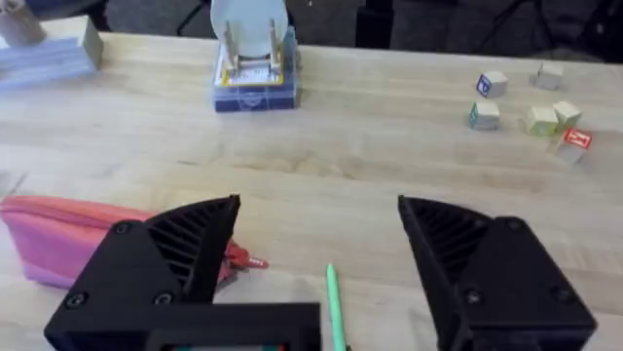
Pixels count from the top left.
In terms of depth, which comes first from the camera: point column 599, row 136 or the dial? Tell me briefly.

I can't answer that: there isn't a dial in the photo.

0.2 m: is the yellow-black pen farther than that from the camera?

There isn't a yellow-black pen in this view.

